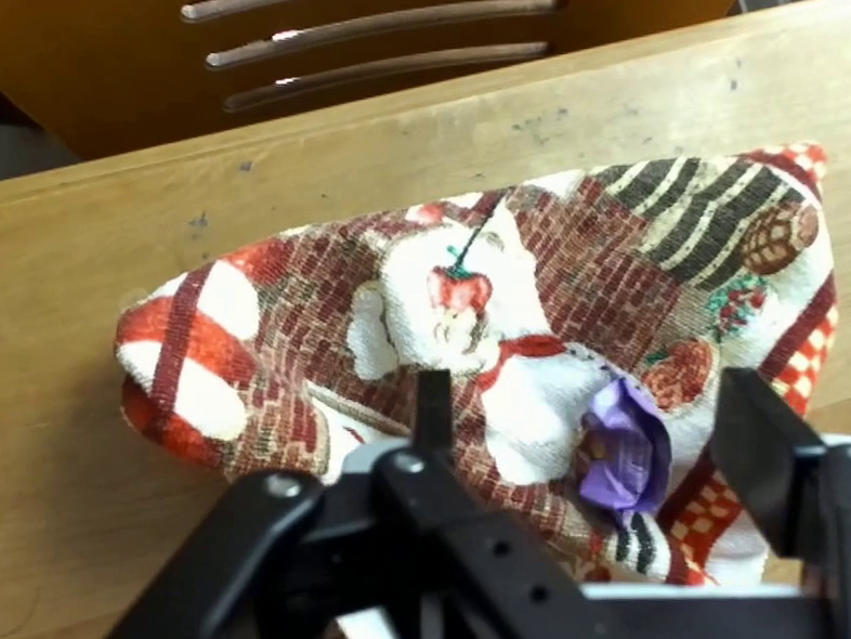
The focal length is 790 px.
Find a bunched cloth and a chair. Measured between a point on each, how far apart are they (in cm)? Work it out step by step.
Bunched cloth: pixel (313, 311), depth ≈ 31.9 cm
Chair: pixel (355, 18), depth ≈ 43.5 cm
Offset across the image ≈ 16.1 cm
Depth offset = 43.5 − 31.9 = 11.6 cm
Total distance = √(offset across the image² + depth offset²) = √(16.1² + 11.6²) = 19.8 cm
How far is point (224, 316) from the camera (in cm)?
29.3
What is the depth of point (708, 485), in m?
0.32
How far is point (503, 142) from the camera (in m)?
0.36
